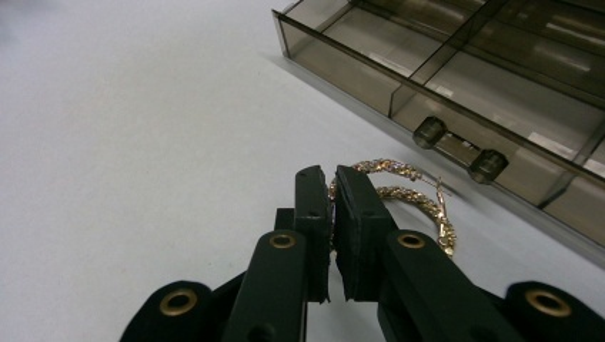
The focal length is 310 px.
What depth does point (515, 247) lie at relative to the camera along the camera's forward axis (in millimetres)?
114

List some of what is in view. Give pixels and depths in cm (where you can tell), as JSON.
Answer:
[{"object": "smoked drawer organiser", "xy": [458, 79], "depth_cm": 15.8}, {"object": "gold hoop earring", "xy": [405, 194]}]

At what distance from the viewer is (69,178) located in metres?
0.161

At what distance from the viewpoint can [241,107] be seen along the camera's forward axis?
0.559 feet

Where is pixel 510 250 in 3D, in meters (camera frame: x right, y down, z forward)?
(0.077, 0.030, 0.114)

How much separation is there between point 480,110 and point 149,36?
0.713 feet

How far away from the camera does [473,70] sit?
16.0 cm

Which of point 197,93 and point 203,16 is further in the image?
point 203,16

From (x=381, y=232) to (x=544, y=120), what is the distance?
12.0 centimetres

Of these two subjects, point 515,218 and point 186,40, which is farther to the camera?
point 186,40

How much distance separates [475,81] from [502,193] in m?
0.062

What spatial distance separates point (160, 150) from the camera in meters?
0.162

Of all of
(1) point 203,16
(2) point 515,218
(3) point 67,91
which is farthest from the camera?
(1) point 203,16

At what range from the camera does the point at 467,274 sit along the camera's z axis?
112 mm

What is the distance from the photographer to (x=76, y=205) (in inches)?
5.97

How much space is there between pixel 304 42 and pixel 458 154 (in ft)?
0.302

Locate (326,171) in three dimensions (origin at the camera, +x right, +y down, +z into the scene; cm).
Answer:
(1.1, 0.0, 14.2)

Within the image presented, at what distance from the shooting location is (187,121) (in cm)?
17.1
